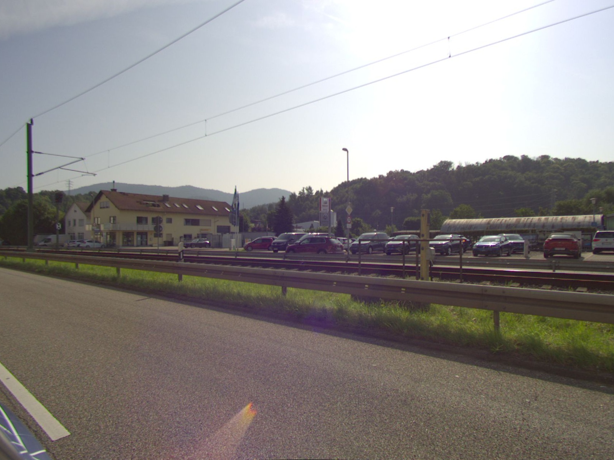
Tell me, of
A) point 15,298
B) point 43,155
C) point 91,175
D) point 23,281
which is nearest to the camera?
point 15,298

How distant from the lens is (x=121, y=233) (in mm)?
65591

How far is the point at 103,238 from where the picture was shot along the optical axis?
224 ft

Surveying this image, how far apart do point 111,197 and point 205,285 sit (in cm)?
6617

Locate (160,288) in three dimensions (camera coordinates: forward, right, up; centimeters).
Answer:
(984, -375, -145)

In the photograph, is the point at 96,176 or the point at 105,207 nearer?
the point at 96,176

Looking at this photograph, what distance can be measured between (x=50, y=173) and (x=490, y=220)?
67.5 metres

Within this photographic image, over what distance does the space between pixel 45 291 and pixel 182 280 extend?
12.9 feet

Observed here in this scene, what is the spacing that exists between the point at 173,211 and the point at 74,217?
23620mm

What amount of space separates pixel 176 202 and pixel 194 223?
6.11 m

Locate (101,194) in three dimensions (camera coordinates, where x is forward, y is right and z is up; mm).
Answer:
(67694, -36171, 6154)

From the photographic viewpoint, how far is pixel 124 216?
217 ft

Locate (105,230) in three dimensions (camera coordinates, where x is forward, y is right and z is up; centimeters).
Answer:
(6515, -3414, -6)

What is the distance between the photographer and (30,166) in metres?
27.6

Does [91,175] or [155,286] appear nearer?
[155,286]

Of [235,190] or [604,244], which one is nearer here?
[604,244]

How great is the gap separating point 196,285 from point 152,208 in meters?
70.4

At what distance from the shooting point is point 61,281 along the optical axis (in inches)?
548

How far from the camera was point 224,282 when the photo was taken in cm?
1061

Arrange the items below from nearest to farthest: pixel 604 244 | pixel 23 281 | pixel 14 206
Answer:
pixel 23 281 < pixel 604 244 < pixel 14 206

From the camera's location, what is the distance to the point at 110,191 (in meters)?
70.4

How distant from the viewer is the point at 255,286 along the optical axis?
989 centimetres

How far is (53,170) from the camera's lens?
2855 cm
